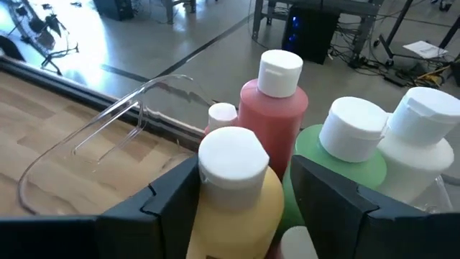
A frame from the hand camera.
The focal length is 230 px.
[request] Is my end effector aligned on the white cap located at (280, 67) inside 24 mm?
A: No
B: Yes
[reply] A: No
[request] Would the hand remain short of the white cap located at (280, 67) following a 100 mm forward move along its axis?
A: Yes
B: No
[reply] B: No
